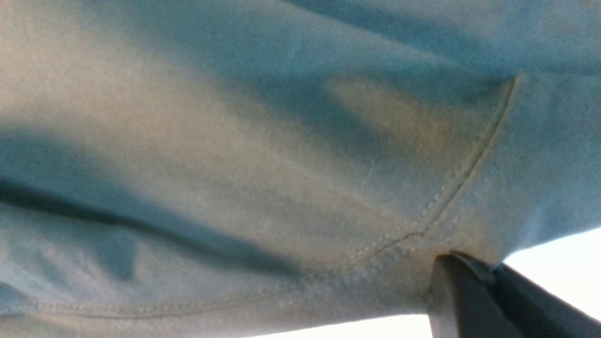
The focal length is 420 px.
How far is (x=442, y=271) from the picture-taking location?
102mm

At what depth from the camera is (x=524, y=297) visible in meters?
0.090

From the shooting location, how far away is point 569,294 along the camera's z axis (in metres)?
0.150

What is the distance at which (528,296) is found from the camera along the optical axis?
9.0cm

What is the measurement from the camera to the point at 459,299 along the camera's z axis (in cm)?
9.0

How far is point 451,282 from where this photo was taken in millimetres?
95

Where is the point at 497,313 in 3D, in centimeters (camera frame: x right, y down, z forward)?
(3.8, 2.8, 8.6)

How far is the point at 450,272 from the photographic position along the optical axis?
0.099m

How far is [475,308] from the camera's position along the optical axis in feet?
0.288

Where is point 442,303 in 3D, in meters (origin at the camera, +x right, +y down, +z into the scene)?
(0.030, 0.028, 0.096)

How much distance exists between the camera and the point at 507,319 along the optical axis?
8.6cm
